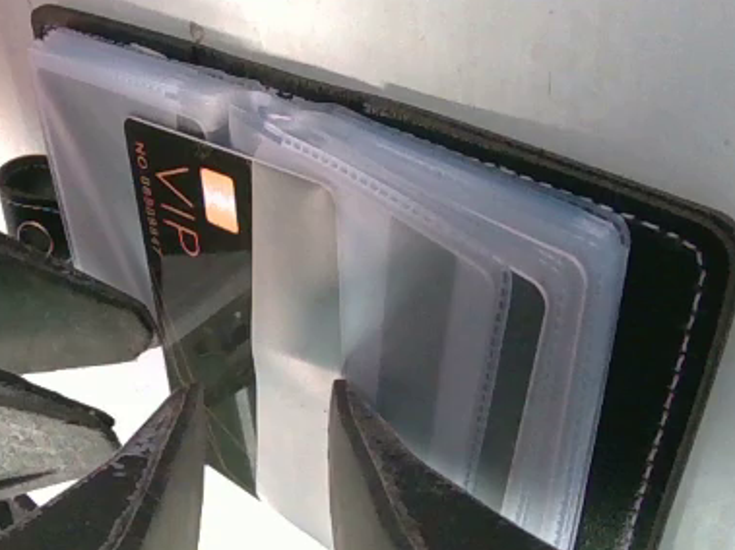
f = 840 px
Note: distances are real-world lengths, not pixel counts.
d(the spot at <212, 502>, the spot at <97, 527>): 16.1 cm
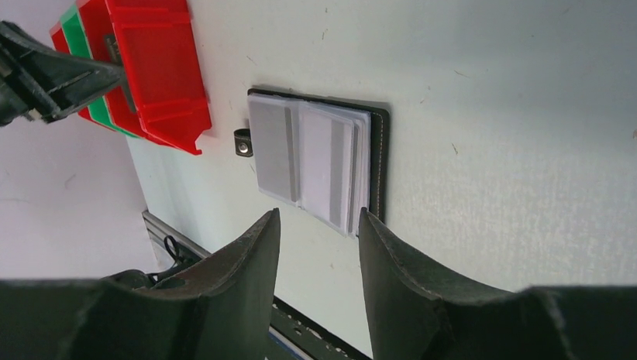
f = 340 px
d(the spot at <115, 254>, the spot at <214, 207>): 47.7 cm
